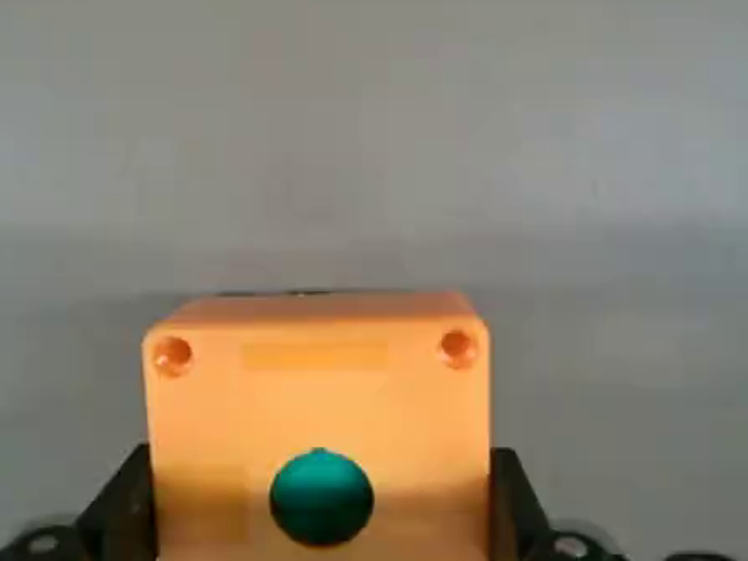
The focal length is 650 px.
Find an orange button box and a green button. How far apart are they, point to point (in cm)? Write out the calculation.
Orange button box: at (317, 396), depth: about 13.7 cm
Green button: at (320, 496), depth: about 14.0 cm
Offset across the image: about 2.3 cm
Depth offset = 14.0 - 13.7 = 0.3 cm
Total distance = sqrt(offset across the image^2 + depth offset^2) = sqrt(2.3^2 + 0.3^2) = 2.3 cm
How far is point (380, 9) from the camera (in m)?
0.208
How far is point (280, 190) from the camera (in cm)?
20.8
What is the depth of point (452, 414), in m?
0.139
